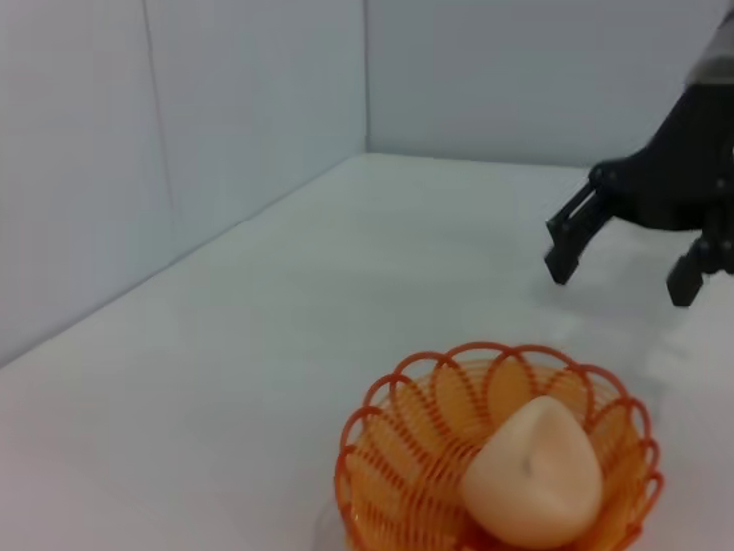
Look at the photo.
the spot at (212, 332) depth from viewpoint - 602 millimetres
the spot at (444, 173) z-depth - 970 millimetres
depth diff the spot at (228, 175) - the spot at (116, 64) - 158 millimetres
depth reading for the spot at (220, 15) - 714 millimetres
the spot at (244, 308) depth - 639 millimetres
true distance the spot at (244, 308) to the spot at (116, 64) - 207 millimetres
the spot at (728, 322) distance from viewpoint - 609 millimetres
